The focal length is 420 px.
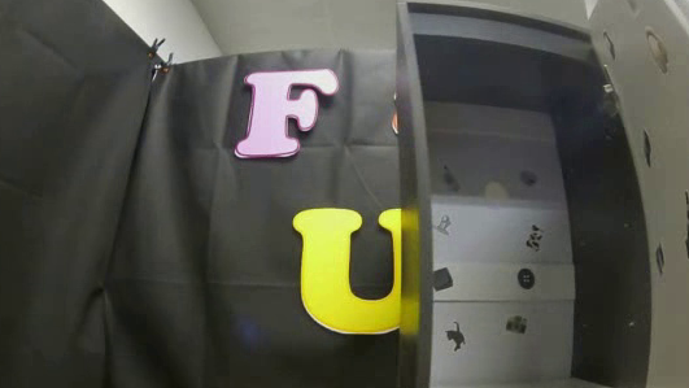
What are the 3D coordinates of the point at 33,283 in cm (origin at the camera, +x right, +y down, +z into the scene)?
(-79.4, 22.1, 81.6)

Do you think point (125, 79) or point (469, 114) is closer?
point (469, 114)

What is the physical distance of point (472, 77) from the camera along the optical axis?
71.2 centimetres

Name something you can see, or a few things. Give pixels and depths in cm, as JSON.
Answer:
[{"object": "cabinet", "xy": [507, 223], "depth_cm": 74.8}]

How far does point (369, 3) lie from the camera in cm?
283.6

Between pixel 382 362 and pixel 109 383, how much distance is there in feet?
2.611

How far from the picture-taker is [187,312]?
0.958 meters

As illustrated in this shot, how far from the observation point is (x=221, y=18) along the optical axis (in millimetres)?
3139

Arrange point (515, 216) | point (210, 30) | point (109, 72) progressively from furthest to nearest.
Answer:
point (210, 30)
point (109, 72)
point (515, 216)

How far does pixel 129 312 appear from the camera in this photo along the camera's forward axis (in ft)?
3.287

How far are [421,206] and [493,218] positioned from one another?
35.1 cm

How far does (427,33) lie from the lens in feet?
1.919

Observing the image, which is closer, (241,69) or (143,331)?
(143,331)

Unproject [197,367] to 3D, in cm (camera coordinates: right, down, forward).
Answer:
(-36.2, 47.8, 88.8)

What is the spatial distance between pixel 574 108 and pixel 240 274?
2.878ft

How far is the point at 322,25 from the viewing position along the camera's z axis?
313.4 cm

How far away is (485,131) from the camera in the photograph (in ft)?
2.674

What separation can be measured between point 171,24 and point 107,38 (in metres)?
1.693
